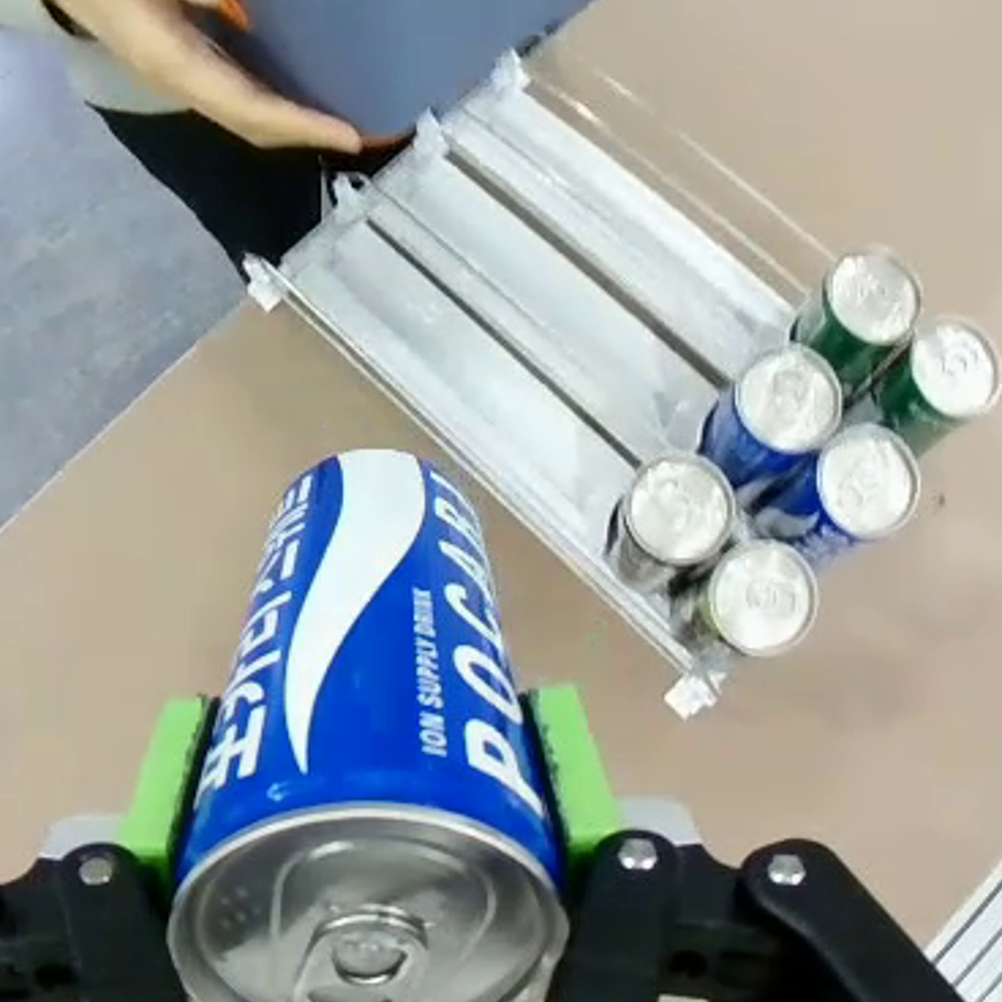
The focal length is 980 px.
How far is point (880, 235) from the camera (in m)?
0.589
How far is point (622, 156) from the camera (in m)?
0.627
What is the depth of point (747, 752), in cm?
51.5
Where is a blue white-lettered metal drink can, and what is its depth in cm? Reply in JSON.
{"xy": [366, 910], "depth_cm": 10.4}
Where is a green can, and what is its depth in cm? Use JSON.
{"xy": [856, 319], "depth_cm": 43.1}
